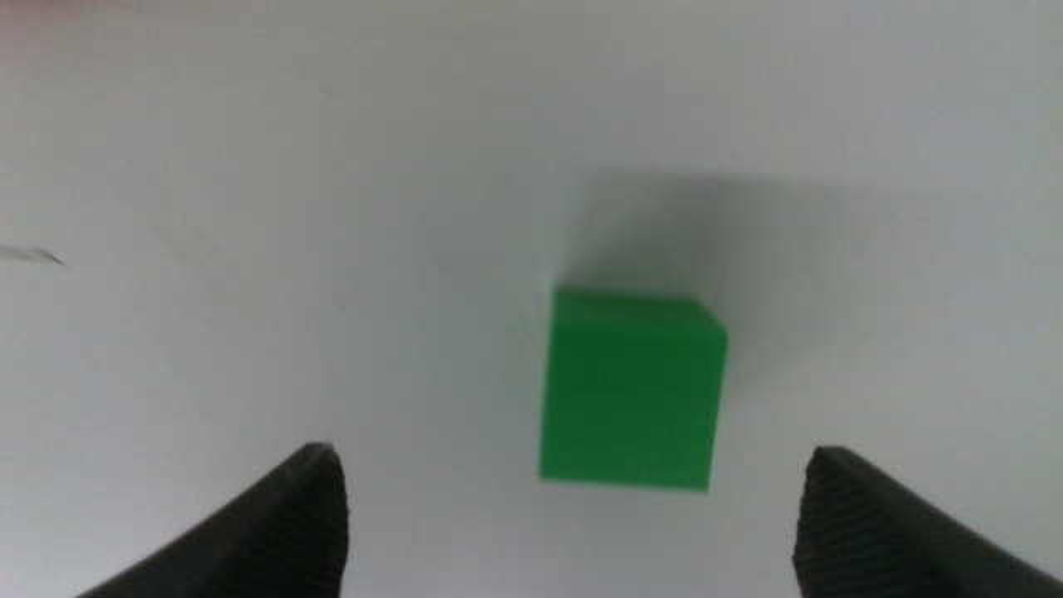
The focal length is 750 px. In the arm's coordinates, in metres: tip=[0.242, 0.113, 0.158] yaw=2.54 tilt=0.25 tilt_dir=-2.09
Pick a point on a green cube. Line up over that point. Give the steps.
Green cube: at (633, 389)
Where the gripper would land: (560, 394)
Gap right in the image ≈ 0.020 m
Gap up in the image ≈ 0.001 m
Image right, in the arm's axes = (cos(yaw), sin(yaw)) = (cos(2.54), sin(2.54)) = (-0.824, 0.566)
Image up, in the arm's axes = (-sin(yaw), cos(yaw)) = (-0.566, -0.824)
Move = gap right · image right + gap up · image up = 0.020 · (-0.824, 0.566) + 0.001 · (-0.566, -0.824) = (-0.017, 0.010) m
Goal = tip + move = (0.242, 0.113) + (-0.017, 0.010) = (0.225, 0.123) m
Distance to move = √((-0.017)² + 0.010²) = 0.01972 m
Lined up already (within 0.02 m)? 0.01972 < 0.02, so yes
